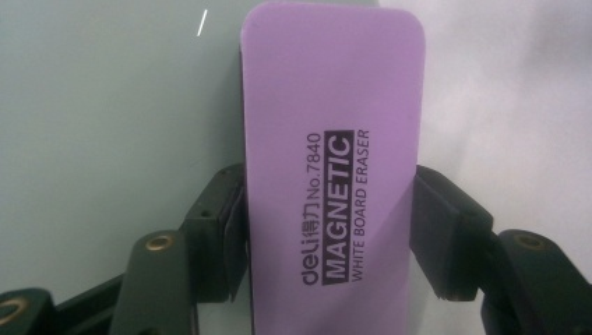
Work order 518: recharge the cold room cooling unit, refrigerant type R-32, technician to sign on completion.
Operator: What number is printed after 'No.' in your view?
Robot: 7840
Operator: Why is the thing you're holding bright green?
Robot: It isn't green; it's light purple.
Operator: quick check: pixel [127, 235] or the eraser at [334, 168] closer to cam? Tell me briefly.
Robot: The eraser at [334, 168] is closest.
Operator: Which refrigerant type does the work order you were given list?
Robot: R-32
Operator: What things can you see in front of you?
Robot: A whiteboard eraser, two black gripper fingers and a pale surface
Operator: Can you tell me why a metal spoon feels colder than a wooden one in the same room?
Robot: Metal conducts heat away from your hand faster than wood does.
